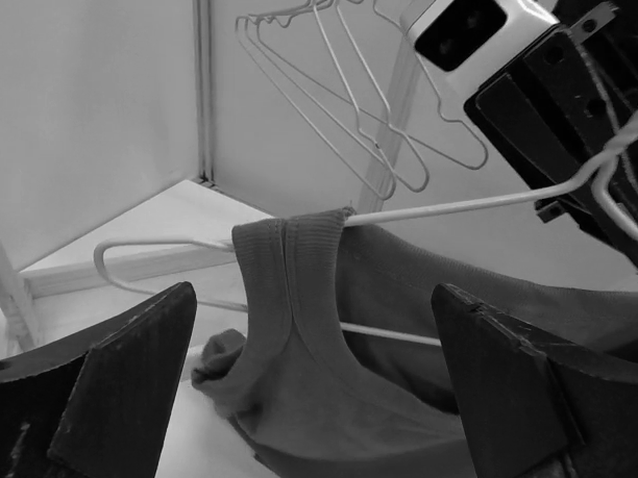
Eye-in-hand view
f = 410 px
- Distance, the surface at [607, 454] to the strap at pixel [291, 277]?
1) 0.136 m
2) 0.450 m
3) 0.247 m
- 1
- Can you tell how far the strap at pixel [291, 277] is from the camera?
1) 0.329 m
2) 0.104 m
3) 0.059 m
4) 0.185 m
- 4
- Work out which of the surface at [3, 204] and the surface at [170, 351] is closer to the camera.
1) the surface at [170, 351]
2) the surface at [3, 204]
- 1
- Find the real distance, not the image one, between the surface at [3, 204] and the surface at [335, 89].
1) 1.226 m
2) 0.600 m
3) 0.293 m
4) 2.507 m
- 2
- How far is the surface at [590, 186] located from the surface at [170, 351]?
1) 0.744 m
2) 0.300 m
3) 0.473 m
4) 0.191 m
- 4
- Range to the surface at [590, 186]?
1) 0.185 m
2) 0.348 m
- 1
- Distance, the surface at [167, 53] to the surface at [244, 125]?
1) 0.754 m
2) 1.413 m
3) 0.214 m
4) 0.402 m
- 3
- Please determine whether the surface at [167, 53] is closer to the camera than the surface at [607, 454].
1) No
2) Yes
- 1
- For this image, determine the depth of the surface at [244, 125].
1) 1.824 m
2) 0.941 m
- 2
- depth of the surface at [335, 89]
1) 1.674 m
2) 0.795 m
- 2
